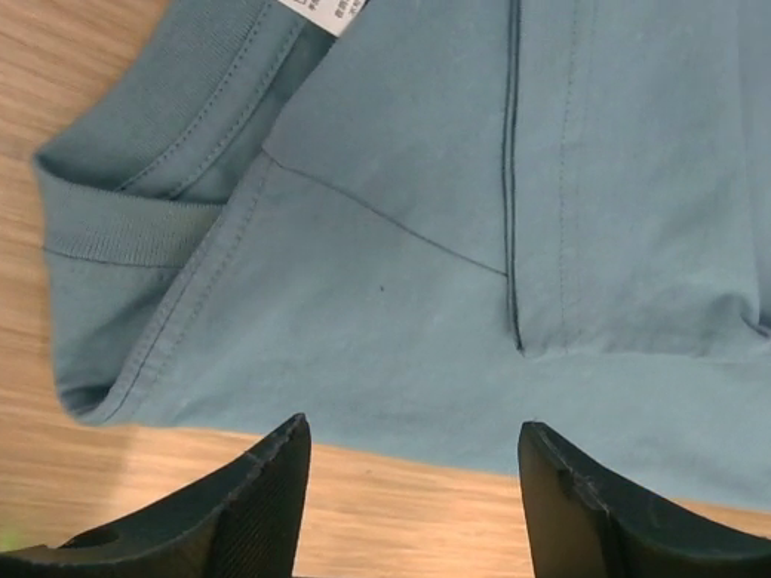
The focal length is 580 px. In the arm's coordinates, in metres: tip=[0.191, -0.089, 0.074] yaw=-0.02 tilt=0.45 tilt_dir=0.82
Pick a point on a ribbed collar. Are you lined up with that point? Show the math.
Ribbed collar: at (106, 239)
Where the gripper would land: (361, 316)
Error right in the picture ≈ -0.072 m
Error up in the picture ≈ 0.038 m
Picture right, in the arm's axes = (cos(yaw), sin(yaw)) = (cos(-0.02), sin(-0.02)) = (1.000, -0.020)
Picture up, in the arm's axes = (-sin(yaw), cos(yaw)) = (0.020, 1.000)
Move = error right × picture right + error up × picture up = -0.072 × (1.000, -0.020) + 0.038 × (0.020, 1.000) = (-0.071, 0.039) m
New position = tip + move = (0.191, -0.089) + (-0.071, 0.039) = (0.120, -0.050) m
Length of the move = √((-0.071)² + 0.039²) = 0.081 m
Lined up (within 0.02 m)? 0.081 ≥ 0.02, so no
